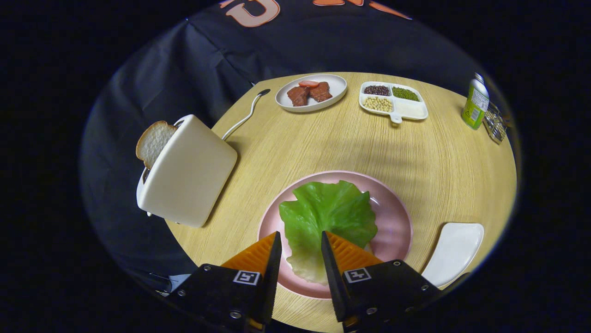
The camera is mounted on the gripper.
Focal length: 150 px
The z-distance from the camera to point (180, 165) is 19 centimetres.
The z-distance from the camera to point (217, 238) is 24 centimetres.
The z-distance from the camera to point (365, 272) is 6 centimetres.
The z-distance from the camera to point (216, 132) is 46 centimetres.
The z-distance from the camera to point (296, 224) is 17 centimetres.
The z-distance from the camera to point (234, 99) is 81 centimetres.
